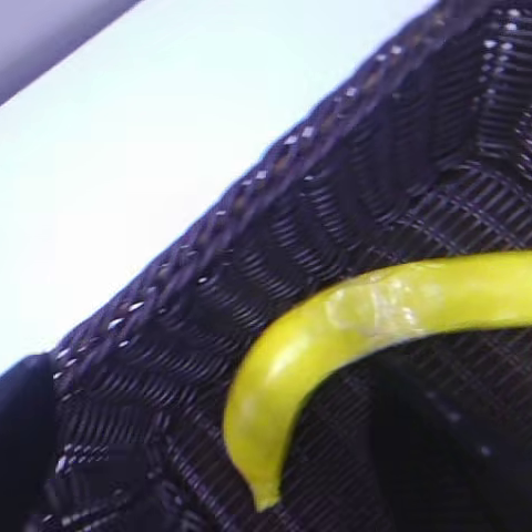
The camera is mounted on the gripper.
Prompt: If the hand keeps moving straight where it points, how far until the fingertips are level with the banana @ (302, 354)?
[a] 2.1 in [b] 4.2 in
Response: b

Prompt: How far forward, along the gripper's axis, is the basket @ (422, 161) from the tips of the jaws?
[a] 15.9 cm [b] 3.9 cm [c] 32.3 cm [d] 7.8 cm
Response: a

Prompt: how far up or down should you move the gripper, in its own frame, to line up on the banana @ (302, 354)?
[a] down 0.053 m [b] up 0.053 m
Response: a

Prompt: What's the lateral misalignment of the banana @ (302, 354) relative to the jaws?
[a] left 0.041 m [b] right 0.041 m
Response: b

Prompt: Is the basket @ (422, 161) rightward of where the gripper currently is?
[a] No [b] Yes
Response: b

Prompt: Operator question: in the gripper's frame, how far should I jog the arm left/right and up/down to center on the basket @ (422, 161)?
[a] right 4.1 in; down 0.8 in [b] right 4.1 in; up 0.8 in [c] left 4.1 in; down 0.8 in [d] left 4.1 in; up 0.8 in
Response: b

